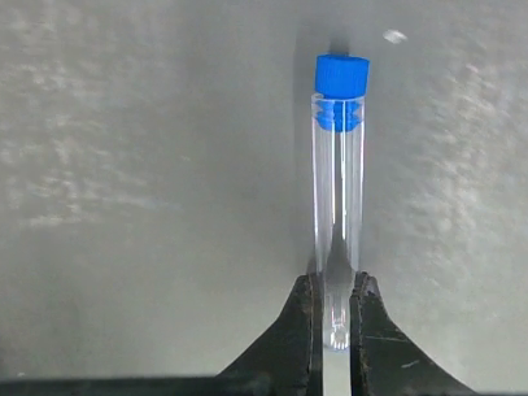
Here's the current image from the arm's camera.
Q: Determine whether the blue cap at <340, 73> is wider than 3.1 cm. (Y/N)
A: N
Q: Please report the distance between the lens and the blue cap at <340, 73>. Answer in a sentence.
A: Looking through the camera, the blue cap at <340, 73> is about 12.1 cm away.
